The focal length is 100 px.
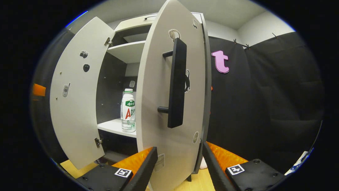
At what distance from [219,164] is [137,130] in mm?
117

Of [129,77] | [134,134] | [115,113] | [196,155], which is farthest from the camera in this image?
[129,77]

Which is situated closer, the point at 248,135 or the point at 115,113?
the point at 115,113

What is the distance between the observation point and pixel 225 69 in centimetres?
86.7

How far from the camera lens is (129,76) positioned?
0.697m

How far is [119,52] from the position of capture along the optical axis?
0.484 metres

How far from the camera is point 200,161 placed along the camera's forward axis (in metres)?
0.312

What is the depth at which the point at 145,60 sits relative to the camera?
13.9 centimetres

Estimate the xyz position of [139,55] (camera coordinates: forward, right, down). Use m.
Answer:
(0.561, -0.193, -0.291)

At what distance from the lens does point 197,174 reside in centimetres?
42.0

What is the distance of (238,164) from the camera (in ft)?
0.185

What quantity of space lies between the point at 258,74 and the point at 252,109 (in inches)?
17.19

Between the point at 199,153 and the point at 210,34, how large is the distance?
1373 mm

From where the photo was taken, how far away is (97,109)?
1.384 ft

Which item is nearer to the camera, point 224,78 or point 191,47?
point 191,47

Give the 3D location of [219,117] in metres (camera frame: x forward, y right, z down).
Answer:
(0.822, 0.468, 0.225)

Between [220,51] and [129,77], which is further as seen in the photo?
[220,51]

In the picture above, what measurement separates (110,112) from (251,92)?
1.285 m

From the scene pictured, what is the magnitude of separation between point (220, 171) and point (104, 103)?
0.596 m

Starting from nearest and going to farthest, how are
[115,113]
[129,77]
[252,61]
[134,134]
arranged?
[134,134] → [115,113] → [129,77] → [252,61]

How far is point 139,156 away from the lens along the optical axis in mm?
102

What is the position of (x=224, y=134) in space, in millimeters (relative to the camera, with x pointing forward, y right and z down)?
(793, 538, 427)

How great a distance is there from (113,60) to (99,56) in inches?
6.42
